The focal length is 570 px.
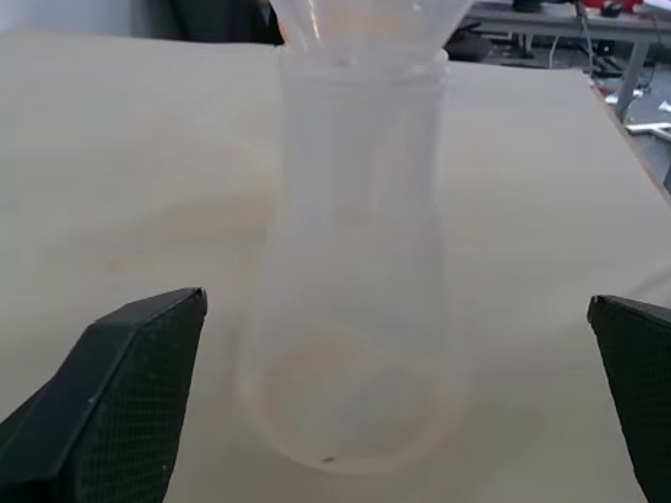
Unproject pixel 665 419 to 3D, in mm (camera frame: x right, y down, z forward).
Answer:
(46, 23, 76)

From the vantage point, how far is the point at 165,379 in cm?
8.2

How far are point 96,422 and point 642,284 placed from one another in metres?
0.31

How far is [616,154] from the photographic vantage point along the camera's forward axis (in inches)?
19.03

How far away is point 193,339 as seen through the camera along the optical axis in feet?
0.32

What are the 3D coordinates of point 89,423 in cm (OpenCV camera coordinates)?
(-2.6, 1.8, 6.0)

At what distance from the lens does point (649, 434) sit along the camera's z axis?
80 mm

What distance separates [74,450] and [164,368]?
24 mm

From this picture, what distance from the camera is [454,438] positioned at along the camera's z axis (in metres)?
0.20

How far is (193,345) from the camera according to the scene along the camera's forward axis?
98 millimetres

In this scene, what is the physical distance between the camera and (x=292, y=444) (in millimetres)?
194

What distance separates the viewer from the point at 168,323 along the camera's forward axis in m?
0.09

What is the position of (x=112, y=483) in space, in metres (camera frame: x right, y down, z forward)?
(-0.025, 0.026, 0.064)

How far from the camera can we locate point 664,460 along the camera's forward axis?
0.248 ft
